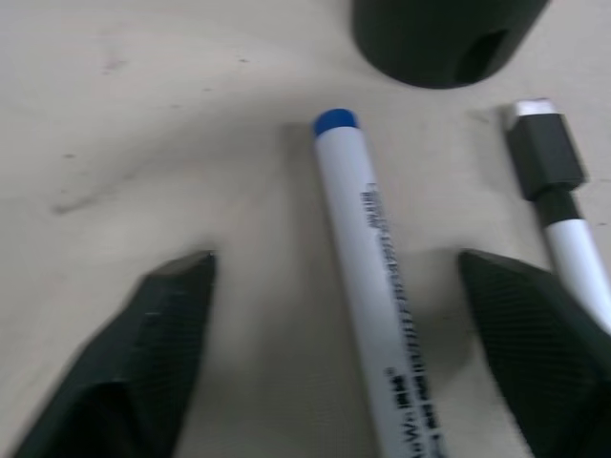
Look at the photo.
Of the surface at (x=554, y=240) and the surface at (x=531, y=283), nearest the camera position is the surface at (x=531, y=283).
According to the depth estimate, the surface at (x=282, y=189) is one hundred fourteen millimetres from the camera.
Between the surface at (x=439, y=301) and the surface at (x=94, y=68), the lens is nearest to the surface at (x=439, y=301).
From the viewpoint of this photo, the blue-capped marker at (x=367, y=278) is ninety millimetres away.
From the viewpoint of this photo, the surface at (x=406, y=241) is one hundred seven millimetres away.
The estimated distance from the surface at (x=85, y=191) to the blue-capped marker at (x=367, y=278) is eighty-nine millimetres.
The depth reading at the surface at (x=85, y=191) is one hundred fifteen millimetres.
